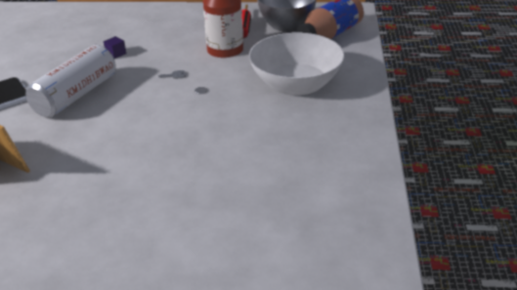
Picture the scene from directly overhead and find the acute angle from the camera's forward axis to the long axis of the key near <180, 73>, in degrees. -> 84 degrees
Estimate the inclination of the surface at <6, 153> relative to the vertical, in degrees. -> 13 degrees
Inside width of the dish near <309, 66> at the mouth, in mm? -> 133mm
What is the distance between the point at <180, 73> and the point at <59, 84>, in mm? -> 183mm
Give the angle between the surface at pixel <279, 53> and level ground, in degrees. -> 56 degrees
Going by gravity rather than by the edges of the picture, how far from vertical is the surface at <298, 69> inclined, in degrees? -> 90 degrees
